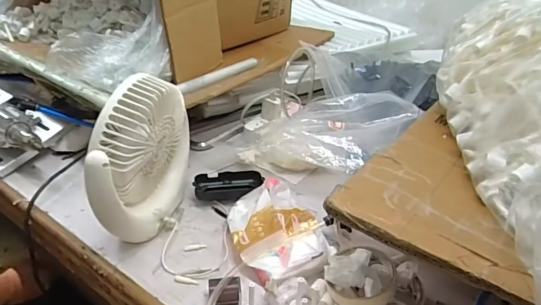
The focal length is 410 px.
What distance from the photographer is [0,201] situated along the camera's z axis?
655mm

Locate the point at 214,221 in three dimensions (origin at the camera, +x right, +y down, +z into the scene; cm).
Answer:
(-8.4, 10.4, 61.4)

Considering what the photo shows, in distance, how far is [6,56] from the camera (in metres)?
0.791

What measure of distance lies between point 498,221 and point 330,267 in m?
0.185

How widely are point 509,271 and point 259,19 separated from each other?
2.491ft

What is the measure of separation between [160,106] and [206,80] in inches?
9.06

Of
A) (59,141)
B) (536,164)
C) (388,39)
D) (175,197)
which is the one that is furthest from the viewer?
(388,39)

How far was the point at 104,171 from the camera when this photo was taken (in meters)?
0.459

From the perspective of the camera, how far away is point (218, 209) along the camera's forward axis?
638 millimetres

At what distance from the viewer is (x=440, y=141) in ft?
1.785

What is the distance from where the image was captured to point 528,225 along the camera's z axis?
34.1cm

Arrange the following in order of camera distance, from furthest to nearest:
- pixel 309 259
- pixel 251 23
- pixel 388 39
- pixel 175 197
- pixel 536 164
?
pixel 388 39 > pixel 251 23 > pixel 175 197 > pixel 309 259 > pixel 536 164

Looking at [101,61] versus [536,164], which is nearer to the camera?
[536,164]

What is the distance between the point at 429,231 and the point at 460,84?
248 millimetres

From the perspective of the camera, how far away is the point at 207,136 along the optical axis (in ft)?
2.697

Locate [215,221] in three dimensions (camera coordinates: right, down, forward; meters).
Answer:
(-0.083, 0.103, 0.615)

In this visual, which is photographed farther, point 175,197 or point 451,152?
point 175,197

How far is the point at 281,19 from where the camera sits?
103.5cm

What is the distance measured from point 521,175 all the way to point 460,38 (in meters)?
0.282

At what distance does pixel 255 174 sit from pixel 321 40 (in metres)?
0.488

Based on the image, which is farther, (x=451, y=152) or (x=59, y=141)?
(x=59, y=141)

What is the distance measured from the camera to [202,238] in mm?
583

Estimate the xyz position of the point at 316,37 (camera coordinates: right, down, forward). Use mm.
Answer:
(116, -290, 1032)
